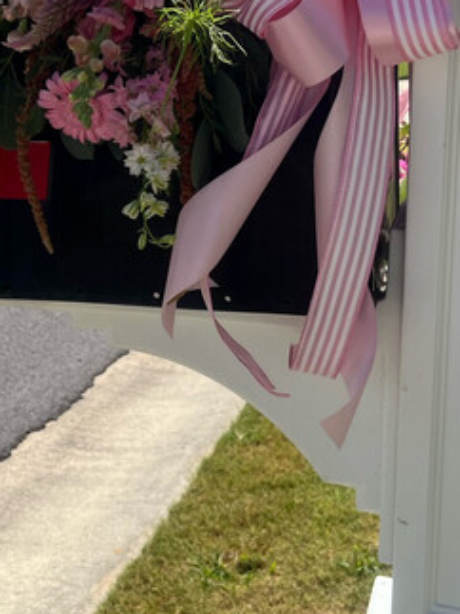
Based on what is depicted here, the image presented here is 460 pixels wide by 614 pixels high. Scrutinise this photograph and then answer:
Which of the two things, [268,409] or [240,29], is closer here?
[240,29]

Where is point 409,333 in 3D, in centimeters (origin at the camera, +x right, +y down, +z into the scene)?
(19, 3, 121)

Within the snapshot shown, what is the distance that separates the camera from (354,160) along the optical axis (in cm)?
105

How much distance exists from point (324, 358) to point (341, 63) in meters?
0.29

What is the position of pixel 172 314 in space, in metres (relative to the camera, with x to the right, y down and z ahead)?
(-0.06, 0.01, 1.14)

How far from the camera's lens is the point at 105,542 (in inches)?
128

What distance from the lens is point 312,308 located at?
43.9 inches

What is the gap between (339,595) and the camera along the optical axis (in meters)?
2.93

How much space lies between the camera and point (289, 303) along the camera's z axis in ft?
3.79

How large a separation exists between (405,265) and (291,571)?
1994 mm

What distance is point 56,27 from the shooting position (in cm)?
103

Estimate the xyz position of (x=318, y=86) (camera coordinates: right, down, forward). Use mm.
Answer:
(84, -210, 1066)

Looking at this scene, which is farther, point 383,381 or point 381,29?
point 383,381

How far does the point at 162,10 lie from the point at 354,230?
273mm

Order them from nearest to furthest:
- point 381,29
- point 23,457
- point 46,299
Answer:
point 381,29 < point 46,299 < point 23,457

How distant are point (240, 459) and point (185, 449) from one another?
25cm

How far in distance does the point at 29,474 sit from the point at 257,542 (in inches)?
36.1

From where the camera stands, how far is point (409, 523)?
4.20 feet

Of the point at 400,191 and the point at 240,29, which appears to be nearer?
the point at 240,29

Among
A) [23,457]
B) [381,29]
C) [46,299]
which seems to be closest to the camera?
[381,29]

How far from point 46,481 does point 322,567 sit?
3.41 ft

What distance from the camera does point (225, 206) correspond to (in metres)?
1.05

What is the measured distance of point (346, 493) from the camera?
3.38 metres
